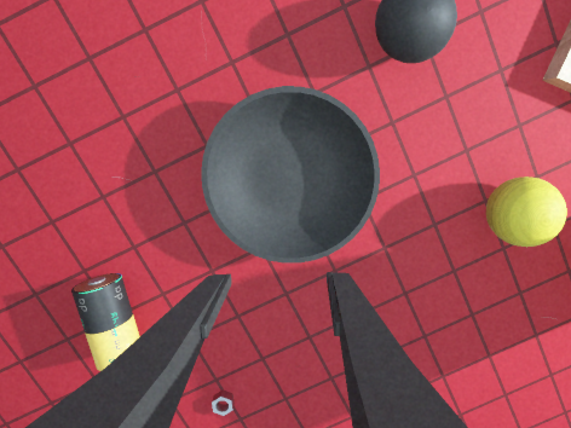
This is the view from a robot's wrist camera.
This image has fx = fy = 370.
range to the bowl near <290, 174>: 215 millimetres
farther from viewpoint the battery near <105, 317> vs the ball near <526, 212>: The battery
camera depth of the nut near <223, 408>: 253 millimetres
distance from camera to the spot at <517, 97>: 205 millimetres
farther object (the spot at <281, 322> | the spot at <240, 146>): The spot at <281, 322>
